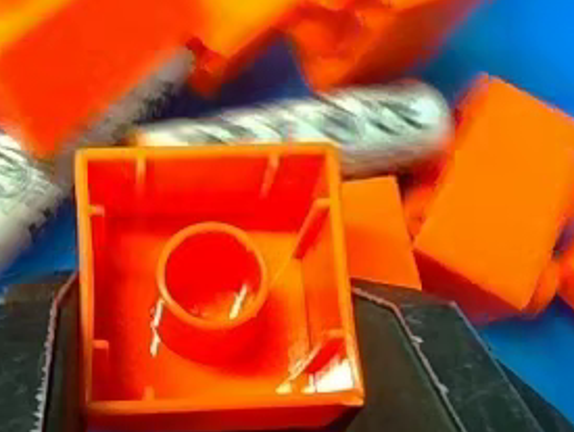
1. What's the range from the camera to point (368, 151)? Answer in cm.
12.0 cm
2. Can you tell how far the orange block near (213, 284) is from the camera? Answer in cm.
11.2 cm
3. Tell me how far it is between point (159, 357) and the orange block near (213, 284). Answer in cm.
1.3 cm
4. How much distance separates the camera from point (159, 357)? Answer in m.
0.106 m
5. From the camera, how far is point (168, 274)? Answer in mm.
104 mm
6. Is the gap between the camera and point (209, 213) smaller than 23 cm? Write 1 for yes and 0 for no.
1
